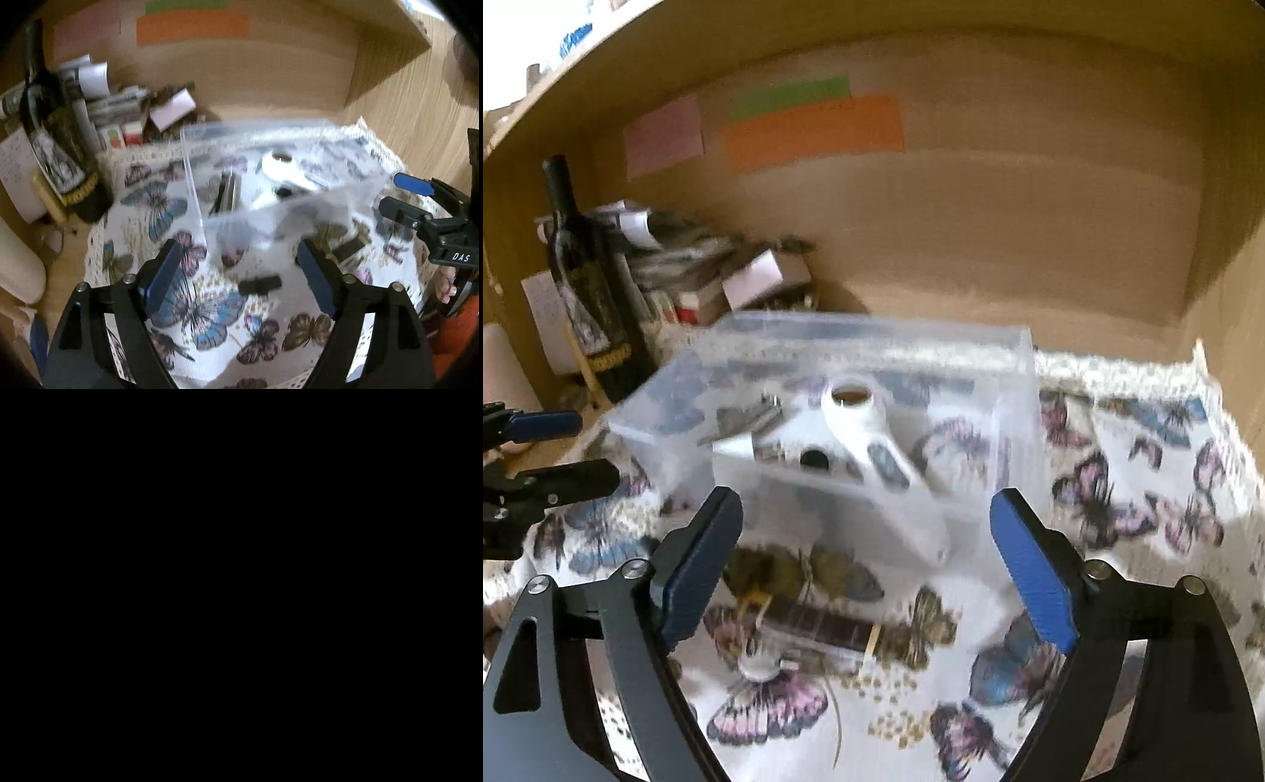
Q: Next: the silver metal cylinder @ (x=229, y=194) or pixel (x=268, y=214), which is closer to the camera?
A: Pixel (x=268, y=214).
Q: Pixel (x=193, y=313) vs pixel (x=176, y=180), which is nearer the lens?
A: Pixel (x=193, y=313).
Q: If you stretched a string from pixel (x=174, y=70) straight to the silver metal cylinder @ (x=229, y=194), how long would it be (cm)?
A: Approx. 25.1 centimeters.
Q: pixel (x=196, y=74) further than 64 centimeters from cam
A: No.
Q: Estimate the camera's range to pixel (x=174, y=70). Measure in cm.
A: Approx. 26.7 centimeters.
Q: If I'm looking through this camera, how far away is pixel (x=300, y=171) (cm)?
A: Approx. 25.3 centimeters.
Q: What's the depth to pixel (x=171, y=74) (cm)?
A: Approx. 26.9 centimeters.
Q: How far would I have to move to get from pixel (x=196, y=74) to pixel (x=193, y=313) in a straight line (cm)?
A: Approx. 36.8 centimeters.
